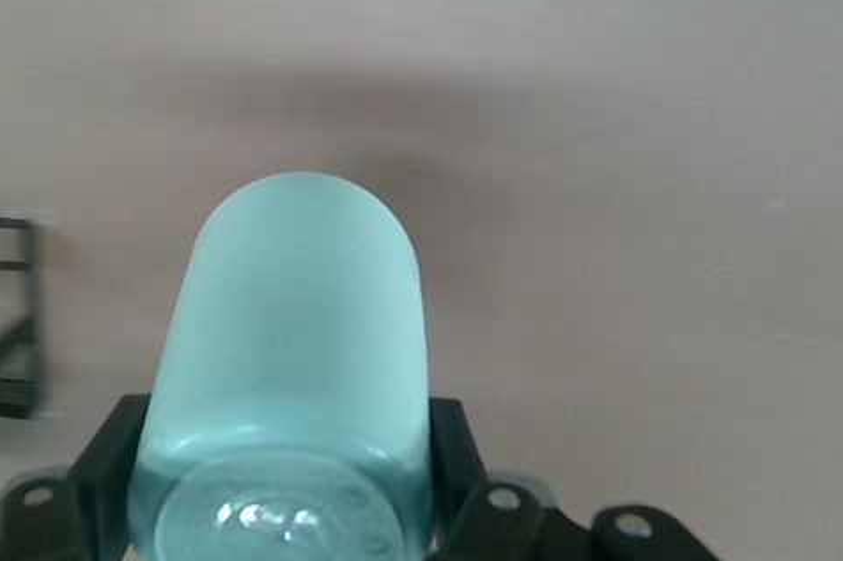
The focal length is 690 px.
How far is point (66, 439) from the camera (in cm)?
45.1
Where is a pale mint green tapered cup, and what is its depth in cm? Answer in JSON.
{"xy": [278, 489], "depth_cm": 12.2}
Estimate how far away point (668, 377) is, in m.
0.405
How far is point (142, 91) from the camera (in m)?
0.389
